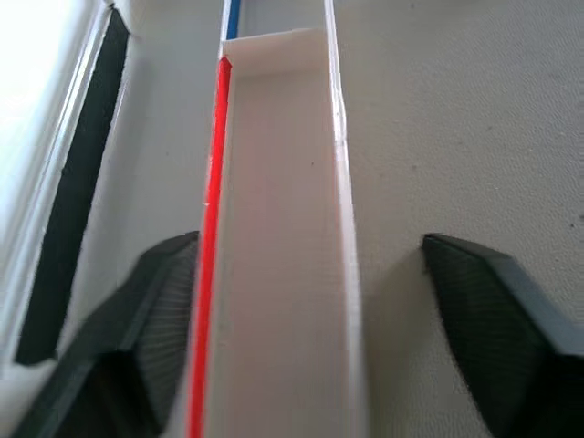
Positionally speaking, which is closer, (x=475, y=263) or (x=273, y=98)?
(x=475, y=263)

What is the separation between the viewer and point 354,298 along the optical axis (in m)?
0.096

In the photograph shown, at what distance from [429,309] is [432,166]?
0.043 m

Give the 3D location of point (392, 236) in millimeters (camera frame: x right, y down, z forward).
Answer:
(29, 5, 102)

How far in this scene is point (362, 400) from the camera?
8.5 cm

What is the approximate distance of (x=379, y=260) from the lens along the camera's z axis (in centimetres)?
10.0

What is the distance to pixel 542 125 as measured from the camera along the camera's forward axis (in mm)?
107

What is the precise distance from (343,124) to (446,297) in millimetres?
61

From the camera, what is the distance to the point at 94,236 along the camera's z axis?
10.6 centimetres

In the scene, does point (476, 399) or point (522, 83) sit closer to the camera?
point (476, 399)

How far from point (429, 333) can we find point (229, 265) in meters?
0.056

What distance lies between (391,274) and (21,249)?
0.102 meters

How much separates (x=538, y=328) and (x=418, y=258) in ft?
0.132

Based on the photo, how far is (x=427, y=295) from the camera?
9.5cm

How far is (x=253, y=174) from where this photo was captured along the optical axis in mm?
115

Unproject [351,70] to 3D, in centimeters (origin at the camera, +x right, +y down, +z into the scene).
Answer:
(2.1, -5.1, 12.3)

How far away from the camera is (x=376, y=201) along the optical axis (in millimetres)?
106

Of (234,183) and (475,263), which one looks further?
(234,183)

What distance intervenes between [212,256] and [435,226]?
63 mm

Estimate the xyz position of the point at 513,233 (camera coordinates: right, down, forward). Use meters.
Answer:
(0.060, 0.004, 0.097)

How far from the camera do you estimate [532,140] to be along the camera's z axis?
10.5 cm
